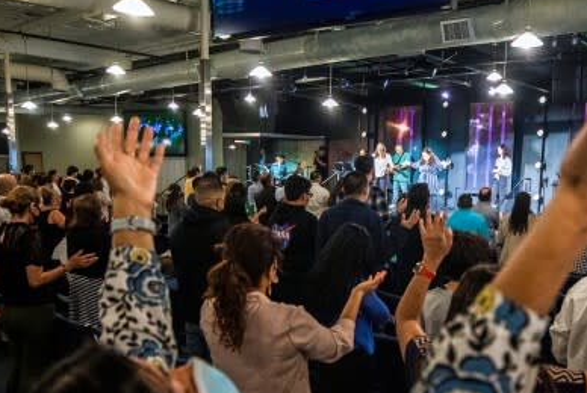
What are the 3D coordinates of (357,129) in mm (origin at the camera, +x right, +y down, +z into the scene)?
(2043, -2006, 18112)

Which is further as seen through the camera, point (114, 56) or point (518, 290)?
point (114, 56)

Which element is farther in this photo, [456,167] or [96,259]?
[456,167]

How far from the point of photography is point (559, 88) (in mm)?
12694

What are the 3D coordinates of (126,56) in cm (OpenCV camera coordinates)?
(-348, -290, 1332)

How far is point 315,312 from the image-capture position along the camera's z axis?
3059mm

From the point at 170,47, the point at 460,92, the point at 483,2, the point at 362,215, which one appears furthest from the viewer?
the point at 460,92

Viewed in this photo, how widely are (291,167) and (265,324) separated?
52.4 ft

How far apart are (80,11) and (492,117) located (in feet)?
33.6

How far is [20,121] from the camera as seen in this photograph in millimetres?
20403

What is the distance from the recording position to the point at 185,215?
413cm

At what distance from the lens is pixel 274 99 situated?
660 inches

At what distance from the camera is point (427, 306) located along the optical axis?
2522 millimetres

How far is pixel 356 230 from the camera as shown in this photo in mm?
2990

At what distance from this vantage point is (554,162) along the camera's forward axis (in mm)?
13483

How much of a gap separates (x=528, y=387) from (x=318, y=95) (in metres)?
17.0

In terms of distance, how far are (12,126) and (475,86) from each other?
35.2 feet

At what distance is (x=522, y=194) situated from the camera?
16.5ft

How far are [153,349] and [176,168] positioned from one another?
67.0 feet

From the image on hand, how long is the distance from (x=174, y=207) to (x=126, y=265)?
6.87 m

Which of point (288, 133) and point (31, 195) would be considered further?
point (288, 133)

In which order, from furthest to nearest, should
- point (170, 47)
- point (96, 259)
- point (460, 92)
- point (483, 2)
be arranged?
point (460, 92) > point (170, 47) > point (483, 2) > point (96, 259)

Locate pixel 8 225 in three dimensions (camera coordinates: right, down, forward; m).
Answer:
(-1.71, 0.20, 3.76)
